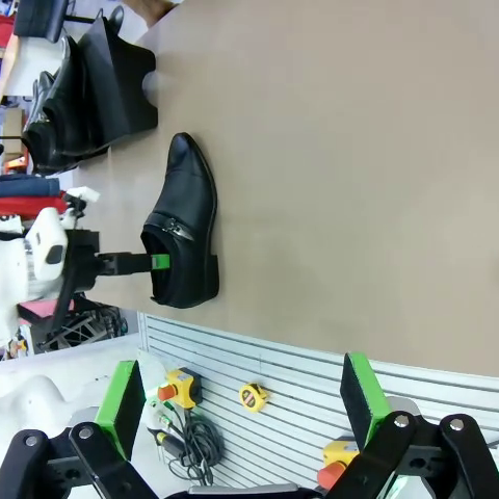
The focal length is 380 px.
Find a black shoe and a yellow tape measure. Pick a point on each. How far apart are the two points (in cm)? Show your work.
Black shoe: pixel (179, 224), depth ≈ 54.7 cm
Yellow tape measure: pixel (253, 395), depth ≈ 73.9 cm
Difference across the image ≈ 35.3 cm
Depth difference = 73.9 - 54.7 = 19.2 cm
Total distance = sqrt(difference across the image^2 + depth difference^2) = sqrt(35.3^2 + 19.2^2) = 40.2 cm
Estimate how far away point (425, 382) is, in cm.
48.5
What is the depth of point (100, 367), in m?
1.975
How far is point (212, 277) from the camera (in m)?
0.576
